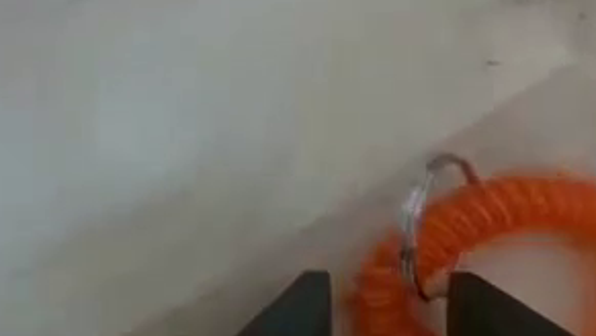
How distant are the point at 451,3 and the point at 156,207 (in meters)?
0.065

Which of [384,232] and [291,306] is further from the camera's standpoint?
[384,232]

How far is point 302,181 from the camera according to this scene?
0.114 metres

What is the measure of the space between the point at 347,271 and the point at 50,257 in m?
0.048

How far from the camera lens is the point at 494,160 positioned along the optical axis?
12.0 cm

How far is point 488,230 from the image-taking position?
0.372ft

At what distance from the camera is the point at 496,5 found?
0.125 metres

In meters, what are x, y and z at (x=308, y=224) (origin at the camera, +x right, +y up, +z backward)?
(0.002, -0.010, -0.113)

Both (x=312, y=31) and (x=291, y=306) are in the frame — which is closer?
(x=291, y=306)

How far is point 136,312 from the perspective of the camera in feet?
0.349

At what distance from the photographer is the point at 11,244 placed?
0.344 ft

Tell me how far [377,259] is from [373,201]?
0.010m

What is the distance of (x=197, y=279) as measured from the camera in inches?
4.28

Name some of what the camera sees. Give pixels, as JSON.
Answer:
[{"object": "loose orange keychain", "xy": [523, 287]}]

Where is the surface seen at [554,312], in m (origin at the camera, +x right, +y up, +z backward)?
(0.047, -0.026, -0.118)

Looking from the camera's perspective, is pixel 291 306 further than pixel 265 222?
No

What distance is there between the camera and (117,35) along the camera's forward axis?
0.366 ft

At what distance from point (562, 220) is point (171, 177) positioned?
6.8 centimetres
